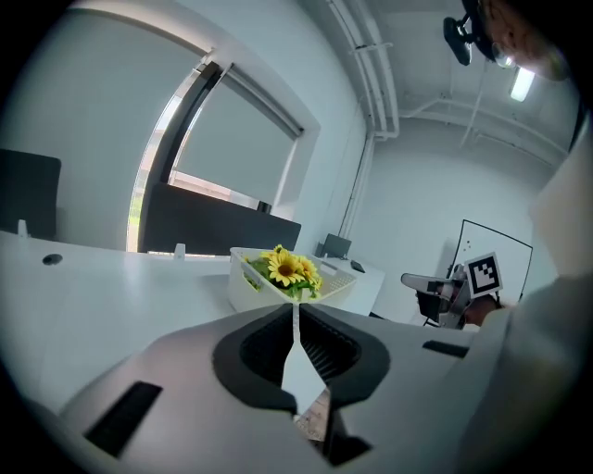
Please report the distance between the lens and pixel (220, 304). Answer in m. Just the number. 0.31
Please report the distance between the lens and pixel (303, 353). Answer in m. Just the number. 0.24
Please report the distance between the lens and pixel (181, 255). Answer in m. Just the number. 0.42
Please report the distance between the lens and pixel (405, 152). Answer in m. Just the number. 1.64
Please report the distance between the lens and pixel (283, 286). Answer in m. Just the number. 0.30
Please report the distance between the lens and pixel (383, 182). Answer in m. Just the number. 1.82
